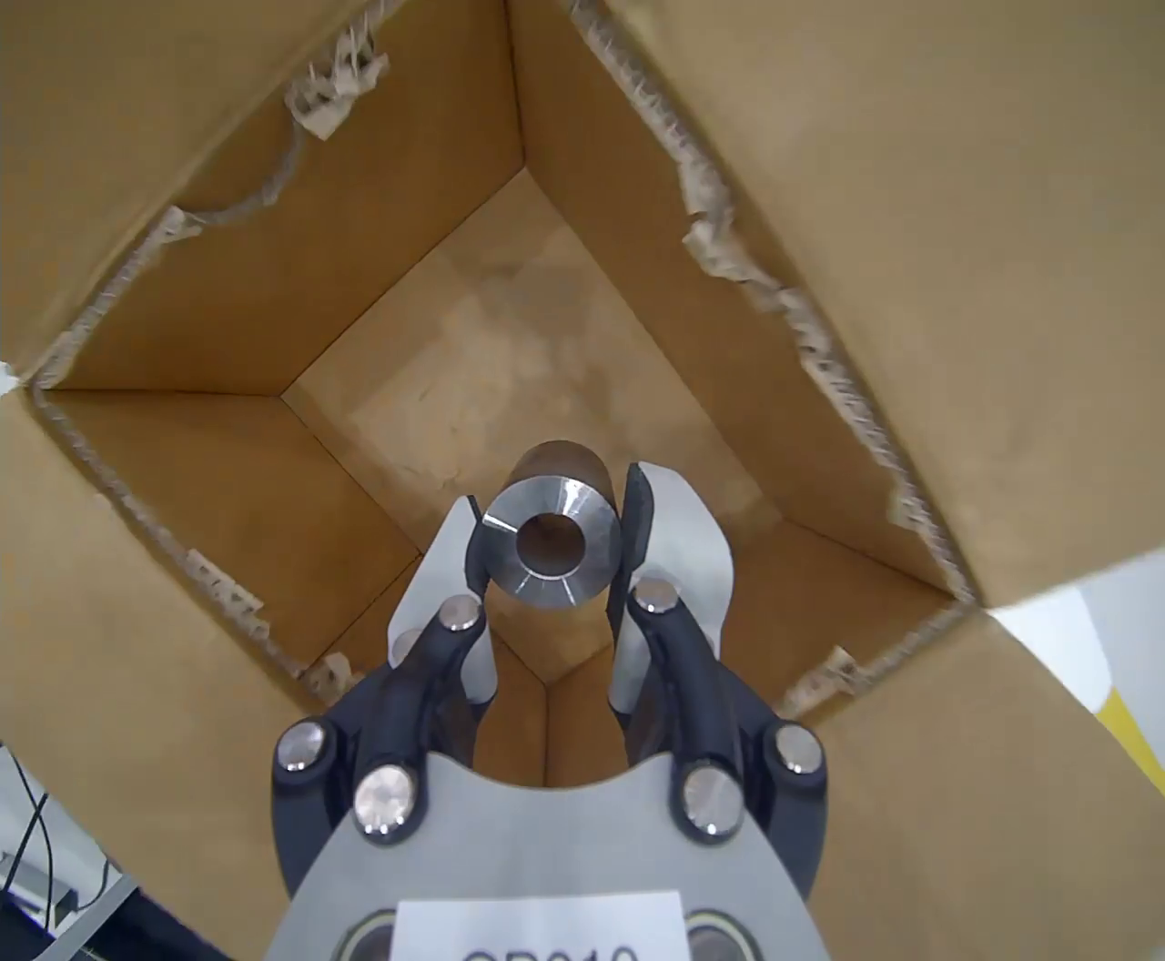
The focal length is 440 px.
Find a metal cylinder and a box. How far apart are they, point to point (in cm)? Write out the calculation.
Metal cylinder: pixel (552, 545), depth ≈ 11.3 cm
Box: pixel (520, 248), depth ≈ 27.8 cm
Gap across the image ≈ 16.7 cm
Depth gap = 27.8 − 11.3 = 16.5 cm
Total distance = √(gap across the image² + depth gap²) = √(16.7² + 16.5²) = 23.5 cm
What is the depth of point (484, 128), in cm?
20.7
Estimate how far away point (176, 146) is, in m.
0.120
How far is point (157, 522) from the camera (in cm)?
16.3
